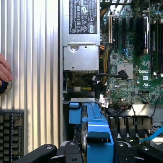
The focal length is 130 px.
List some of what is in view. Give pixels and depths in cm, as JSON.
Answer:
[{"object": "blue carrier", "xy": [94, 131], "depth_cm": 11.4}]

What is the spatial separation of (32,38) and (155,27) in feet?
1.179

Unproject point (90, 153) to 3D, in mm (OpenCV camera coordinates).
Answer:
(7, 59, 108)

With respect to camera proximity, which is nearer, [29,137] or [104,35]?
[104,35]

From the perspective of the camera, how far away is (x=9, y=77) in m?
0.393

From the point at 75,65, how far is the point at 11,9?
0.340 meters

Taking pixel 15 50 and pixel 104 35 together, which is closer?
pixel 104 35

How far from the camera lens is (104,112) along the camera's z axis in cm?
39.0

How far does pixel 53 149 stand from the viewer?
0.331 ft

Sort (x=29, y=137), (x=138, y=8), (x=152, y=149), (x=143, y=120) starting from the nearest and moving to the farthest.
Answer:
1. (x=152, y=149)
2. (x=143, y=120)
3. (x=138, y=8)
4. (x=29, y=137)

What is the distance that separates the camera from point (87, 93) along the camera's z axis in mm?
329

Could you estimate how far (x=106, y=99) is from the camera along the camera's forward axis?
1.066 ft

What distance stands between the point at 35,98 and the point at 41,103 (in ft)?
0.076

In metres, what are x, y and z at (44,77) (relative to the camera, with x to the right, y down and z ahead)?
(-0.114, -0.014, 0.414)

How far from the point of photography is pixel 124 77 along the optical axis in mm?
312

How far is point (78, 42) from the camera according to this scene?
0.239 metres

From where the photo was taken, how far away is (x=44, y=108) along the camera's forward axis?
412mm

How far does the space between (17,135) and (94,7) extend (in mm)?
382
